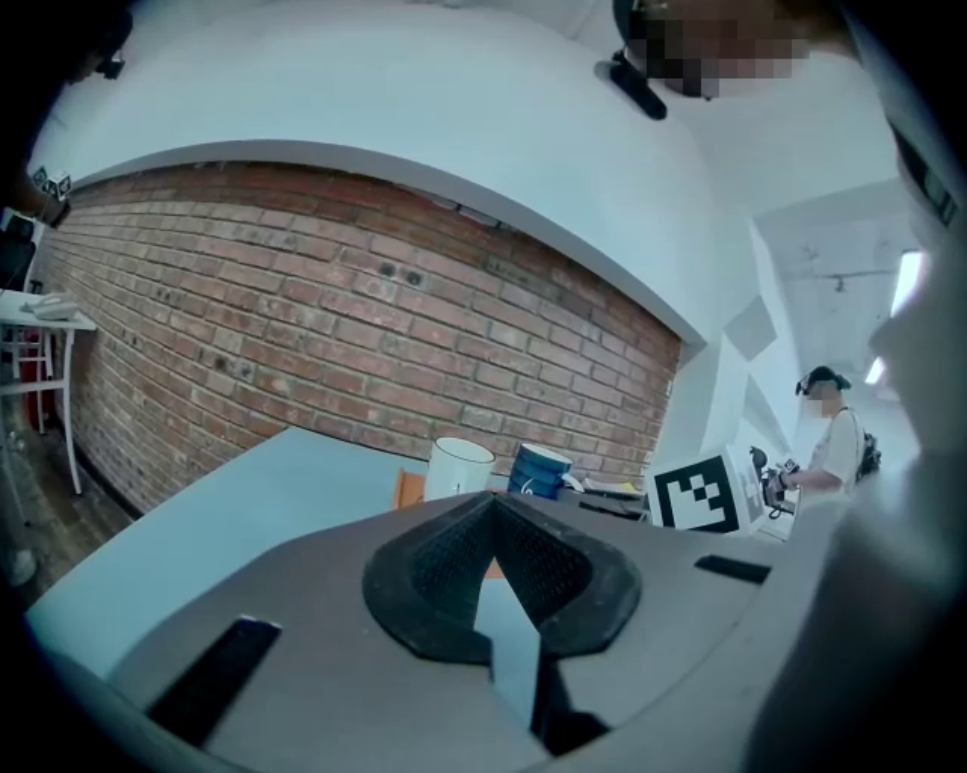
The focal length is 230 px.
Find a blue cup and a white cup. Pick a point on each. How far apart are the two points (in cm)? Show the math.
Blue cup: at (538, 473), depth ≈ 25.3 cm
White cup: at (461, 465), depth ≈ 22.6 cm
Difference in the image plane ≈ 8.8 cm
Depth difference = 25.3 − 22.6 = 2.7 cm
Distance = √(difference in the image plane² + depth difference²) = √(8.8² + 2.7²) = 9.2 cm
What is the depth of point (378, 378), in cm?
51.7
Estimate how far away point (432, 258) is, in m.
0.528
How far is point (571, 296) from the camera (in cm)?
64.5
